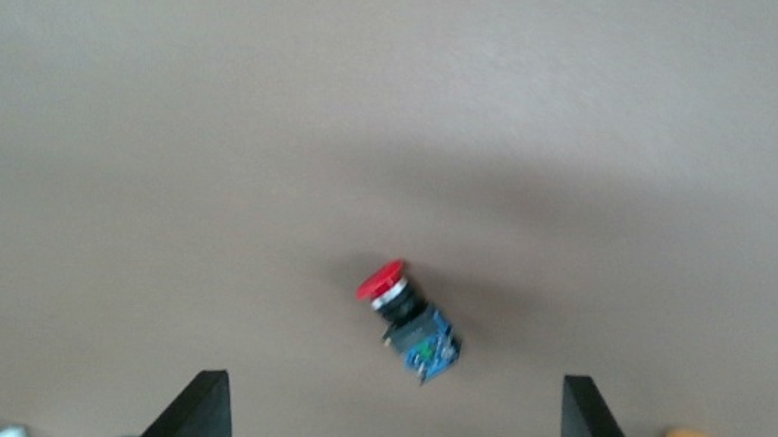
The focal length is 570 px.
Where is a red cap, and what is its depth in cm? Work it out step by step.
Position in the image: (387, 276)
Opposite edges: (358, 299), (405, 263)
Apparent span = √((405 - 358)² + (299 - 263)²) = 59 px
Physical span ≈ 4.0 cm
Distance from the camera = focal length × physical span / apparent span = 570 × 4.0 / 59 = 38.6 cm
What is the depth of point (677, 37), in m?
0.358
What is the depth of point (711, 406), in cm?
37.8
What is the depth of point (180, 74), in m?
0.417
